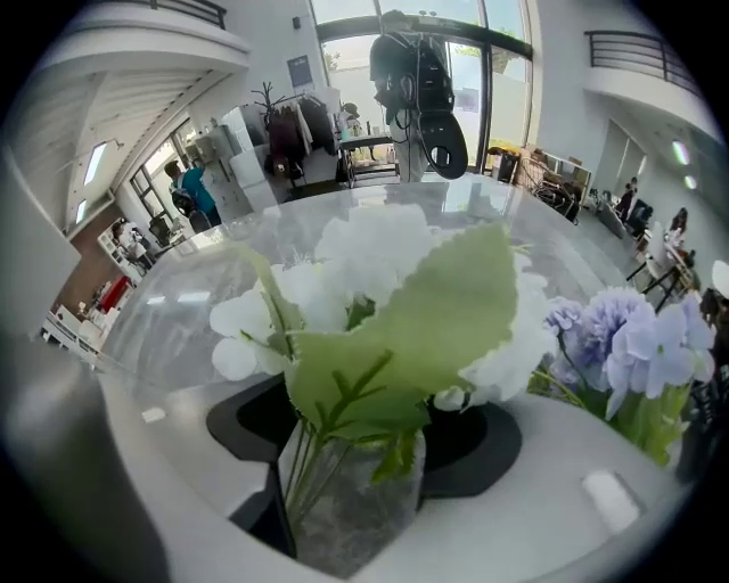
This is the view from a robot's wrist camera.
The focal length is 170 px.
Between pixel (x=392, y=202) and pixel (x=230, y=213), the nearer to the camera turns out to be pixel (x=392, y=202).
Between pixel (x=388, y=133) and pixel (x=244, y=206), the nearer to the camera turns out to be pixel (x=388, y=133).
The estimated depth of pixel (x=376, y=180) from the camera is 2.5 m.
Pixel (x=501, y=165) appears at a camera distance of 2.1 m.
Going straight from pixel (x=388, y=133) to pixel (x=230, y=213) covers 2.9 m.
